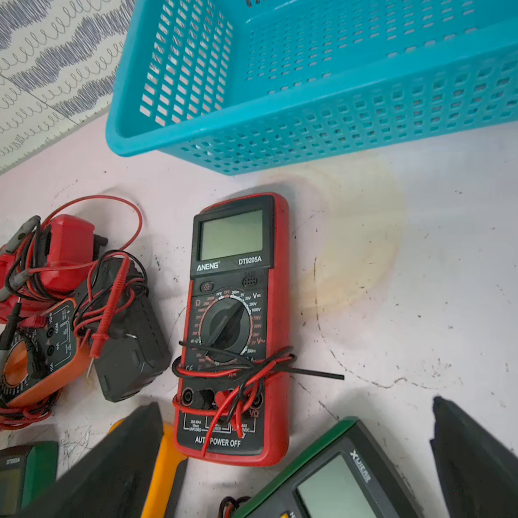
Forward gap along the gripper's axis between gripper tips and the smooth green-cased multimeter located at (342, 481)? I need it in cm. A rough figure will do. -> 4 cm.
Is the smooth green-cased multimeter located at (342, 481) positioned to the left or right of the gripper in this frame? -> Right.
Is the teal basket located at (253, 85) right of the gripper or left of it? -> Left.
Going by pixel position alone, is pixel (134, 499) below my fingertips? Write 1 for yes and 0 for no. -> 1.
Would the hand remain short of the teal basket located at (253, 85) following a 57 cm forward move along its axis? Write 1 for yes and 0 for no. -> 0
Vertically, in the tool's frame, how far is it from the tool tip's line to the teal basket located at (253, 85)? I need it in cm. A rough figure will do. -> 10 cm up.
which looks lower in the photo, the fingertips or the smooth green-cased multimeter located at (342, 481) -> The smooth green-cased multimeter located at (342, 481).
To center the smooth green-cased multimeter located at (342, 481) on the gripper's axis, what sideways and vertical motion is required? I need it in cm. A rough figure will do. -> 3 cm right and 10 cm down.
